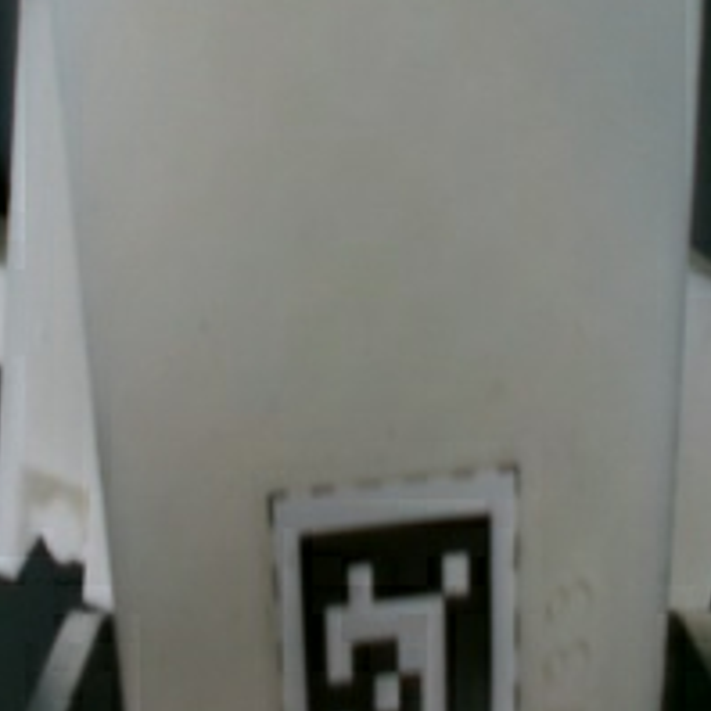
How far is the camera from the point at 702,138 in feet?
0.715

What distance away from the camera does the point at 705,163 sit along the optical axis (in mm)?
219

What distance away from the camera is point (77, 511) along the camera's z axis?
10.0 cm

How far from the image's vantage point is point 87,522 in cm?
10.0

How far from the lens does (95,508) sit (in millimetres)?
100

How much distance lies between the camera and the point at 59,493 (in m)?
0.100

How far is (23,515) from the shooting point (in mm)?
99

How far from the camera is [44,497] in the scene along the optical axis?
100 mm

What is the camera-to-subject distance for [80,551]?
10.2 centimetres
